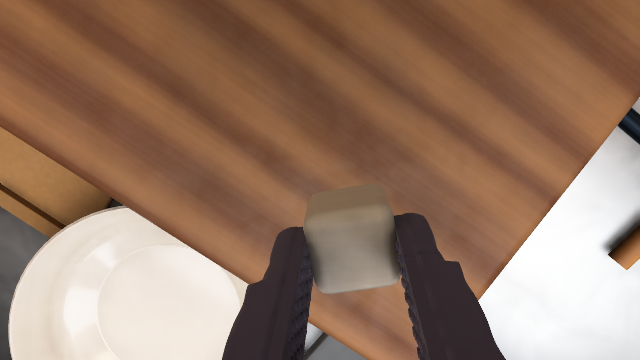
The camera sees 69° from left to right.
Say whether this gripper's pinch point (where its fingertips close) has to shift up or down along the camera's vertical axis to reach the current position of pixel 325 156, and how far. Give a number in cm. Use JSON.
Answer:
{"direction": "up", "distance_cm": 3.8}

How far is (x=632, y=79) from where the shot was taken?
0.317 m

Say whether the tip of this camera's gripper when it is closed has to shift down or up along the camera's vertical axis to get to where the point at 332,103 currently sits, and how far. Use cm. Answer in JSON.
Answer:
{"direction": "up", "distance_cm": 7.4}

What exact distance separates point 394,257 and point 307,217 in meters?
0.031

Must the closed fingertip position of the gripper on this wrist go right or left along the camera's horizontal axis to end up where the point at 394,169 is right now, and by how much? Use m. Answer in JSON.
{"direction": "right", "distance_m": 0.040}

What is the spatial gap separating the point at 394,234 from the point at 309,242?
0.091 feet

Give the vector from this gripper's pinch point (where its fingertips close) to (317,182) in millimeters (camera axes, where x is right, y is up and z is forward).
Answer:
(-13, 20, 159)

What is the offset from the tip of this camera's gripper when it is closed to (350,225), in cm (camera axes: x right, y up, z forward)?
(-0.2, 0.8, -1.8)

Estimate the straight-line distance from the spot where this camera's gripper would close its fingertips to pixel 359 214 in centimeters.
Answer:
2.1

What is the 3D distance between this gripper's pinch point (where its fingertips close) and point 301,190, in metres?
0.163

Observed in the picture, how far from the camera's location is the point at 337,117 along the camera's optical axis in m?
0.318

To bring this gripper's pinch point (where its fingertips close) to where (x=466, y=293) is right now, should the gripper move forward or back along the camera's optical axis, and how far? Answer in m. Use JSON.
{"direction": "back", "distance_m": 0.057}

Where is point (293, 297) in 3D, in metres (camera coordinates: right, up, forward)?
(-0.007, -0.030, 0.121)

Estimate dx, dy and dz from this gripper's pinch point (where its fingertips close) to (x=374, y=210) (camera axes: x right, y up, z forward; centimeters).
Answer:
(0.6, 1.2, -1.8)

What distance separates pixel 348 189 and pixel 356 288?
0.116 feet

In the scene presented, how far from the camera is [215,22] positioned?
30.6 centimetres

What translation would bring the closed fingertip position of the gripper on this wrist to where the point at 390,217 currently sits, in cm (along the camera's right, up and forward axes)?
(1.1, 1.0, -1.7)

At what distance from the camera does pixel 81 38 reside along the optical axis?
0.306 meters

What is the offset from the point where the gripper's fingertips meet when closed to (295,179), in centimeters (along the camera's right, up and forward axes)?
(-2.9, 2.2, 15.9)

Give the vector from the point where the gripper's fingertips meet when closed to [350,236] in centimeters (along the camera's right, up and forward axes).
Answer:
(-0.2, 0.4, -1.7)
